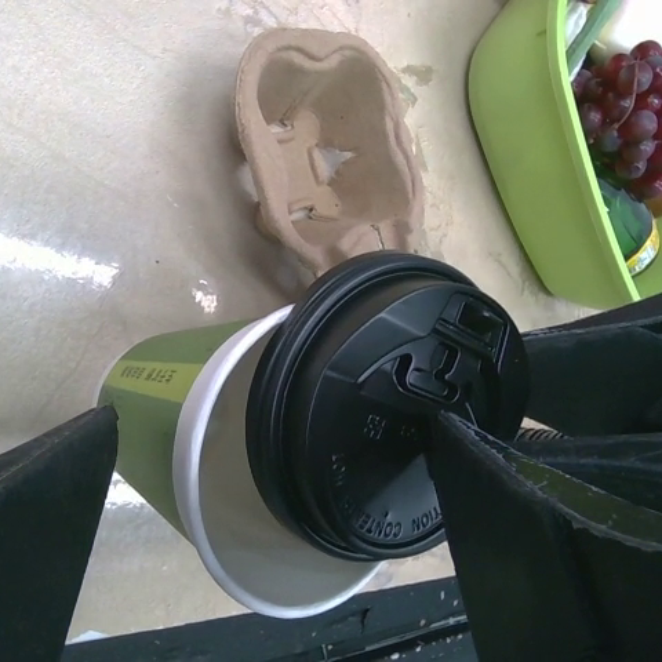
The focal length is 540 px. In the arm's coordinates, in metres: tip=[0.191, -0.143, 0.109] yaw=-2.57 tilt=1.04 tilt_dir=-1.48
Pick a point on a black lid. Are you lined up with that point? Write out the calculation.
Black lid: at (392, 341)
Where the gripper would land if lowered vertically: (271, 424)
Gap right in the image: about 0.012 m
Gap up in the image: about 0.023 m
Image right, in the arm's axes = (cos(yaw), sin(yaw)) = (cos(-2.57), sin(-2.57)) = (-0.841, -0.541)
Image up, in the arm's axes = (-sin(yaw), cos(yaw)) = (0.541, -0.841)
Move = gap right * image right + gap up * image up = 0.012 * (-0.841, -0.541) + 0.023 * (0.541, -0.841) = (0.002, -0.026) m
Goal = tip + move = (0.191, -0.143) + (0.002, -0.026) = (0.193, -0.169) m
Length of the move = sqrt(0.002^2 + (-0.026)^2) = 0.026 m
Lined up (within 0.02 m)? 0.026 >= 0.02, so no
